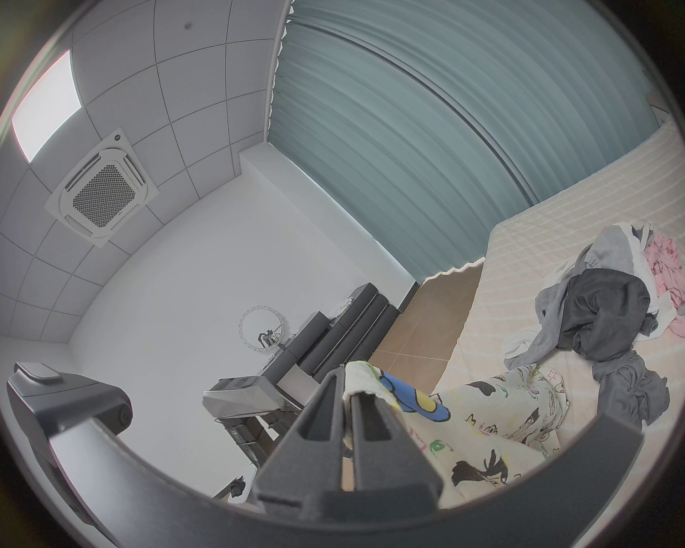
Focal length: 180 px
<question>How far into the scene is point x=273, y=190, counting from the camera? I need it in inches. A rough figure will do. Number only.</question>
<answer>82</answer>
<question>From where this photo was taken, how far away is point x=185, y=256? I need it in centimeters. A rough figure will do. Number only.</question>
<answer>182</answer>
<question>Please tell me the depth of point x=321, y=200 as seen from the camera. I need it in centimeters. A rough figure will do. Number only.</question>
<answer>216</answer>
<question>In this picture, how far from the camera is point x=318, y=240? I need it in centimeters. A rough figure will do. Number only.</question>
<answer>223</answer>
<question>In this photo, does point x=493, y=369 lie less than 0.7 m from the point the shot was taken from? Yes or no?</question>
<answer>Yes.</answer>
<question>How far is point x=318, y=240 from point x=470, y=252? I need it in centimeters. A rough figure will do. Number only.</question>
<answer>167</answer>
